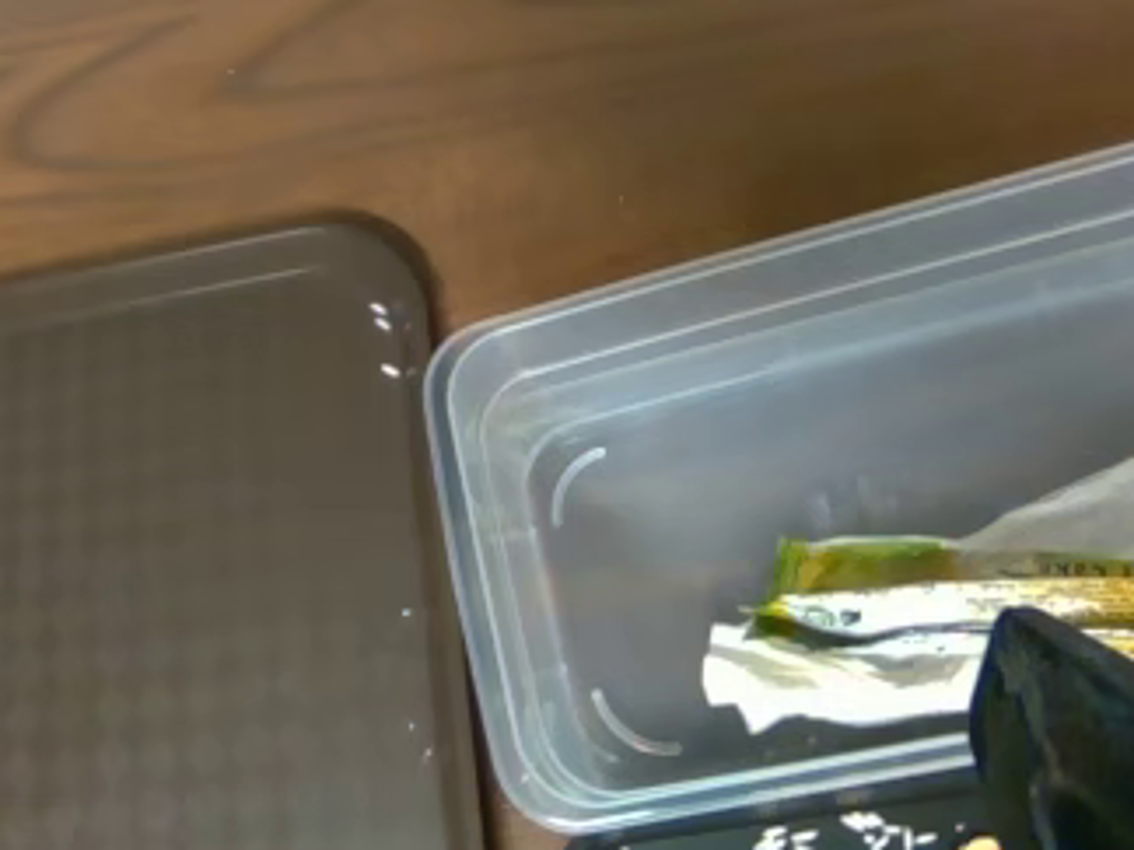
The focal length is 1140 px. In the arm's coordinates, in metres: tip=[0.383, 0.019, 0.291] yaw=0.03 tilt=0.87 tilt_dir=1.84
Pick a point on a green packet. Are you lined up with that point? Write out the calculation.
Green packet: pixel (841, 561)
Going straight down, the gripper lands at: (649, 767)
Offset right in the picture: about 0.063 m
Offset up in the picture: about 0.057 m
Picture right, in the arm's axes = (cos(yaw), sin(yaw)) = (cos(0.03), sin(0.03)) = (1.000, 0.030)
Picture up, in the arm's axes = (-sin(yaw), cos(yaw)) = (-0.030, 1.000)
Move = offset right * picture right + offset up * picture up = 0.063 * (1.000, 0.030) + 0.057 * (-0.030, 1.000) = (0.061, 0.059) m
Target = tip + move = (0.383, 0.019) + (0.061, 0.059) = (0.444, 0.078) m
Length of the move = sqrt(0.061^2 + 0.059^2) = 0.085 m
Lined up (within 0.02 m)? 0.085 >= 0.02, so no
